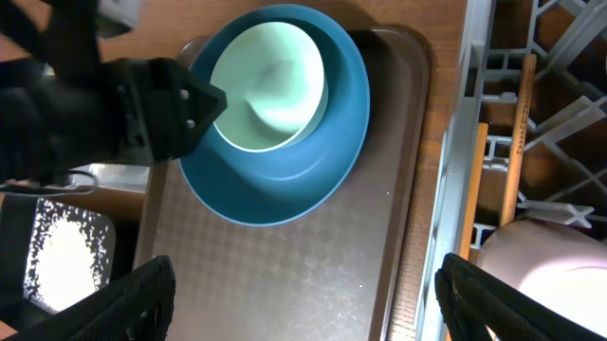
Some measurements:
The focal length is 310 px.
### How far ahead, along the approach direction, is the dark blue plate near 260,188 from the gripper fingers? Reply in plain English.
Ignoring sideways offset, the dark blue plate near 260,188 is ahead of the fingertips along the gripper's pointing direction by 8.2 inches.

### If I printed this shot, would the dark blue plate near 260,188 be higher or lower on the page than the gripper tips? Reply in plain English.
In the shot, the dark blue plate near 260,188 appears higher than the gripper tips.

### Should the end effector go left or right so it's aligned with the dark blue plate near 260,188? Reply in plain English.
Horizontally, the dark blue plate near 260,188 is offset from the gripper to the left.

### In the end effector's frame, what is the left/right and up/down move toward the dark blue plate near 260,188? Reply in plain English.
To line the gripper up with the dark blue plate near 260,188 in its own frame, it should move 1.7 inches to the left and 3.1 inches down.

